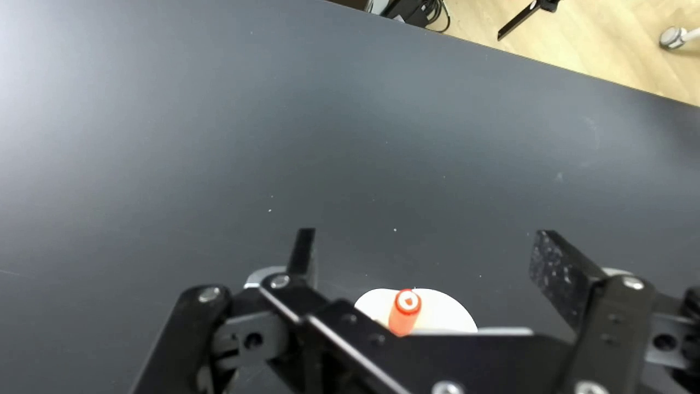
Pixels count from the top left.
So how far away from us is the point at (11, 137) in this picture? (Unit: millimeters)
333 mm
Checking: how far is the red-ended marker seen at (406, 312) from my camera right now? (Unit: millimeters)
250 mm
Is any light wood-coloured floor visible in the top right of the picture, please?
Yes, some light wood-coloured floor is visible there.
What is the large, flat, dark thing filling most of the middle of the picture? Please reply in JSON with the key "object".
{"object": "tabletop"}
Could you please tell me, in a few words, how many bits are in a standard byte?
Eight bits
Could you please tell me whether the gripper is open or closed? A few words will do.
It is open
